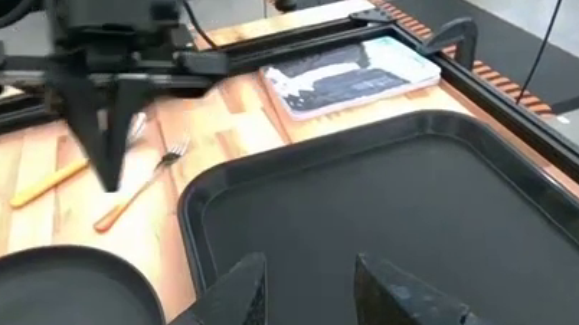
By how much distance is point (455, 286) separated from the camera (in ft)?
1.312

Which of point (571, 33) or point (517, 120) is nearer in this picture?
point (517, 120)

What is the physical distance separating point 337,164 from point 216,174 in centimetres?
13.9

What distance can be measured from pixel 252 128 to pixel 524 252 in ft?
1.130

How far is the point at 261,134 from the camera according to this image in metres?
0.601

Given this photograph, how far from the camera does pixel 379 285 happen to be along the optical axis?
8.7 cm

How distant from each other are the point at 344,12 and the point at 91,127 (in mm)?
641

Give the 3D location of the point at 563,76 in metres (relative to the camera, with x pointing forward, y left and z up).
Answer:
(2.263, -1.288, 0.400)

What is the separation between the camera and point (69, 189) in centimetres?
54.5

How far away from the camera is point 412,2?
3058 millimetres

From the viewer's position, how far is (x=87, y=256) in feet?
1.408

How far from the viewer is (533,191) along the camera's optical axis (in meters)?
0.473

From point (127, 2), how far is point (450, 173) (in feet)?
1.222

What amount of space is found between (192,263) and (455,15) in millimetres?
2834

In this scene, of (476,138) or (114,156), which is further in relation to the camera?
(476,138)

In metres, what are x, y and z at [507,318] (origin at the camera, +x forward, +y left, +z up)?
(0.372, -0.175, -0.125)

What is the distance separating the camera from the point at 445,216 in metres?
0.464

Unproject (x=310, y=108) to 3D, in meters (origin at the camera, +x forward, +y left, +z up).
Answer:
(0.624, -0.027, 0.070)

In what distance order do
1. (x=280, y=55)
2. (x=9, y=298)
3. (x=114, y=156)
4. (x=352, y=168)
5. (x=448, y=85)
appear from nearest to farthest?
(x=114, y=156)
(x=9, y=298)
(x=352, y=168)
(x=448, y=85)
(x=280, y=55)

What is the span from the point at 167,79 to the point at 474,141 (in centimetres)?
36.5

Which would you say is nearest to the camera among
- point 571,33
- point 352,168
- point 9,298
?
point 9,298

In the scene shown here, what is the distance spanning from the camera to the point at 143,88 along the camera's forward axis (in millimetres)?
327

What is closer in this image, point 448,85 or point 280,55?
point 448,85
